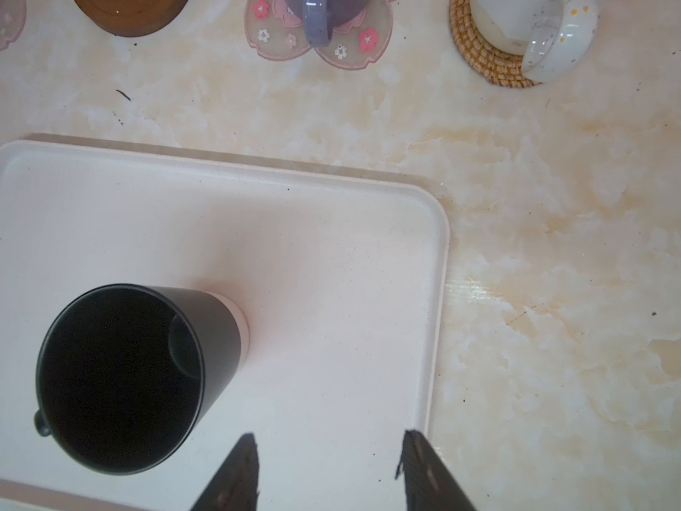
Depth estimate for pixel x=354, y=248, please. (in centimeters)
26.5 centimeters.
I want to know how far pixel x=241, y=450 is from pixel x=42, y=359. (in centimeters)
14.5 centimeters.
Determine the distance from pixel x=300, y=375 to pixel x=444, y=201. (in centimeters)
16.8 centimeters.
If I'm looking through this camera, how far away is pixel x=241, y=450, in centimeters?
8.6 centimeters.
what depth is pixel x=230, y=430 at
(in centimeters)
26.0 centimeters.
